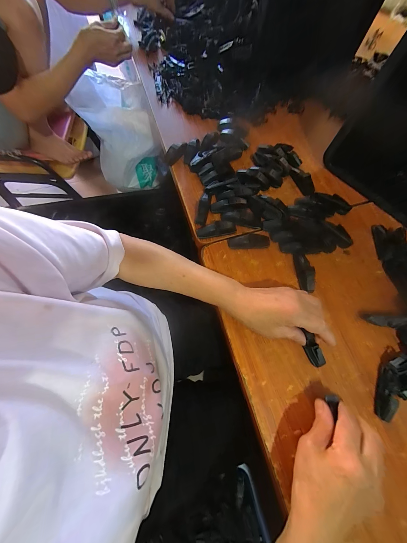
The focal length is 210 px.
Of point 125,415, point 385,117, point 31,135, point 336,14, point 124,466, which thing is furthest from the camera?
point 31,135

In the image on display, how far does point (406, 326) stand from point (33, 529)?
0.487 m

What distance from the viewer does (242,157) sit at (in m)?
0.455

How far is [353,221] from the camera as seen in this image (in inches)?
16.16

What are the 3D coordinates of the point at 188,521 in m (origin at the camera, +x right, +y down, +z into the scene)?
(-0.037, 0.599, 0.493)

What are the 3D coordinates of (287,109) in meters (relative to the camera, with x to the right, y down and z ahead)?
(0.221, -0.424, 0.538)

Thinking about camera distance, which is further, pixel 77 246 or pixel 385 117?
pixel 385 117

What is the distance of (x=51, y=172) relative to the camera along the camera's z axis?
0.728 m

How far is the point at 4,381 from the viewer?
0.145 meters

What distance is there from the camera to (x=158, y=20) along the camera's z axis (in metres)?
0.591

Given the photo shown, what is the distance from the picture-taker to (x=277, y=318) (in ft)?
0.900

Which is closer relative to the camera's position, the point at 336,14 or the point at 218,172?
the point at 218,172

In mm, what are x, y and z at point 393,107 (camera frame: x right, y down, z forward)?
(322, -279, 348)

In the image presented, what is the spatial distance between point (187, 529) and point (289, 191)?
81.3cm

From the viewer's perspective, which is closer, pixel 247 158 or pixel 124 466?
pixel 124 466

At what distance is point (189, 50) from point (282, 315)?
70.0 cm

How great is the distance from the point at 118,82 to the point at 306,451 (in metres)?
1.016

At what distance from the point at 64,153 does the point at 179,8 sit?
53.7 centimetres

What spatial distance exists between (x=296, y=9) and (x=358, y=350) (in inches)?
29.41

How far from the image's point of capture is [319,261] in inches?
14.76

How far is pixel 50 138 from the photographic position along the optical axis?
64.4cm

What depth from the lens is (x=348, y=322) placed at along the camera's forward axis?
344 mm

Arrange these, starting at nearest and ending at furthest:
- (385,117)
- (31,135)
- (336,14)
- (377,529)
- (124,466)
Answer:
(124,466), (377,529), (385,117), (336,14), (31,135)
